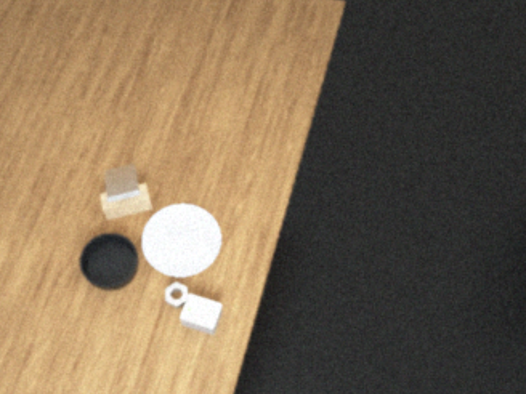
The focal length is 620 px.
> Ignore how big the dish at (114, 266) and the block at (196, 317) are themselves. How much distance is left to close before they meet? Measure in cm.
11
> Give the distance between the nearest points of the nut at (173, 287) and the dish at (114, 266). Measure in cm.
6
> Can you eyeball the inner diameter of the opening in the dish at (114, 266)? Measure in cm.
10
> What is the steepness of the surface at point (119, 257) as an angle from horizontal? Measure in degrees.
0
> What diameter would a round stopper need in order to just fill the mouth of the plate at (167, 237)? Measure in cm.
15
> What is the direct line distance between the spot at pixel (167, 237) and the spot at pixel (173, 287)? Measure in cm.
11
